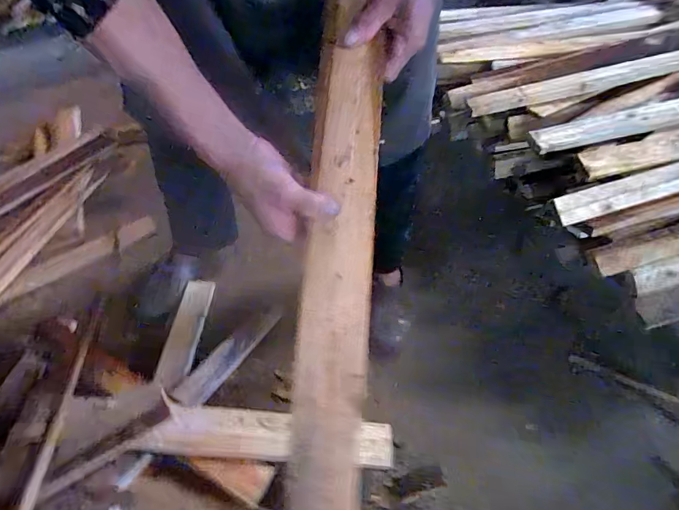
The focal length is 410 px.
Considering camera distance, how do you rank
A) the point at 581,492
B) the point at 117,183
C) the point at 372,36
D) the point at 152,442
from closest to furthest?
the point at 372,36, the point at 581,492, the point at 152,442, the point at 117,183

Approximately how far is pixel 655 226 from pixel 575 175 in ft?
0.42

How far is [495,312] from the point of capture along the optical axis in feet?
2.25

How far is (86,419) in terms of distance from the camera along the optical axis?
0.57m

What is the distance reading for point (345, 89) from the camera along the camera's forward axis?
14.83 inches

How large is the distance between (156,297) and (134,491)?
0.34 metres

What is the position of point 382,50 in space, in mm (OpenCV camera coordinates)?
(39, -185, 370)

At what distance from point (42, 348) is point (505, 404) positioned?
81.4 centimetres

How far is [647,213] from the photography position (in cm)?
55.7

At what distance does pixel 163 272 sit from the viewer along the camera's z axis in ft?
2.68

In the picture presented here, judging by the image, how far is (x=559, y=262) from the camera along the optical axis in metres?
0.61

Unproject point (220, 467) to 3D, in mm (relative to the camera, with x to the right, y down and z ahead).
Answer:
(-166, 295, 578)

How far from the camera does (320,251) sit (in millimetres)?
370

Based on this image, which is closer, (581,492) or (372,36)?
(372,36)

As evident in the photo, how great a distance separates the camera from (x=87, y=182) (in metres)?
0.95

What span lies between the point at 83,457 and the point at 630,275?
735 mm

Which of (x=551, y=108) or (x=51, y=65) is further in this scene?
(x=51, y=65)

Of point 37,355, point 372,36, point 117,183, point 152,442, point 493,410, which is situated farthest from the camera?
point 117,183

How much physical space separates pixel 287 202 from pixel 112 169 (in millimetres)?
793

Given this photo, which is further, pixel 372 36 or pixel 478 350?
pixel 478 350

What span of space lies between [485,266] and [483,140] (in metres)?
0.22

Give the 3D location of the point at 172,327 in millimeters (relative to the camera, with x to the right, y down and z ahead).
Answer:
(-304, 131, 750)

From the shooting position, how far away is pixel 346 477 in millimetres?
350
